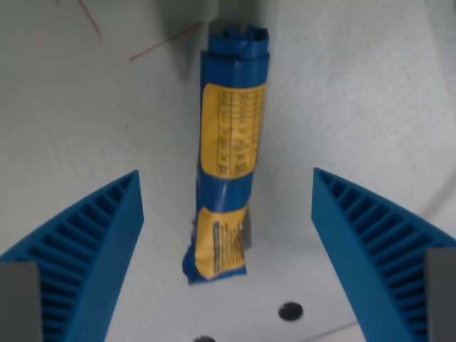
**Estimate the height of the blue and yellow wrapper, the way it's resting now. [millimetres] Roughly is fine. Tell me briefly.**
In this pose, the height of the blue and yellow wrapper is 38 mm.

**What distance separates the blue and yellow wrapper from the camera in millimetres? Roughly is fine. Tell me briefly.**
From the viewpoint of this photo, the blue and yellow wrapper is 203 mm away.

